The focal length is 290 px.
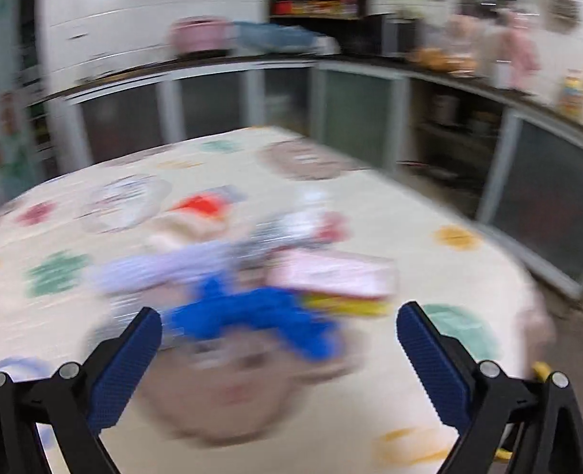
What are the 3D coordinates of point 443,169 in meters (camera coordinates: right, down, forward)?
(0.829, -0.359, 1.418)

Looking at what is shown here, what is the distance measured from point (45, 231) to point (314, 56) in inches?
64.93

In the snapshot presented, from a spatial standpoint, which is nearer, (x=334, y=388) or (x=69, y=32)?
(x=334, y=388)

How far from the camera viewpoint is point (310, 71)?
1.567 meters

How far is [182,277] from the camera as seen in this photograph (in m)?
0.294

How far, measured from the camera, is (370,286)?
0.268 meters

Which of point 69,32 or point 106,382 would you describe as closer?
point 106,382

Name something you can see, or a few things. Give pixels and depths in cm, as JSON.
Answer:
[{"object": "pink packet", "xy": [335, 274], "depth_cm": 27.9}, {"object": "bench", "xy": [398, 208], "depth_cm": 44.9}, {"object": "red wrapper", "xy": [202, 208], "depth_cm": 34.8}]

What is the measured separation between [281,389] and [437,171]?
152.3cm

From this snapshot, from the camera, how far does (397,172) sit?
1.440 metres

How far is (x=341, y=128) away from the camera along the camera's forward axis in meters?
1.585

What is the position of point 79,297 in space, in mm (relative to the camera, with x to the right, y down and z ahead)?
(-246, 73, 273)

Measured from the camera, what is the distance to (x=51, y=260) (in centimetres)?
31.6

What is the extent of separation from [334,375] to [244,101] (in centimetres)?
151.0

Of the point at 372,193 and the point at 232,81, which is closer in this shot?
the point at 372,193

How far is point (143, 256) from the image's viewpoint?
28.3 centimetres

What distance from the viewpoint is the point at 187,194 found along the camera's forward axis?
18.66 inches

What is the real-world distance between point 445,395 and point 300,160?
570mm
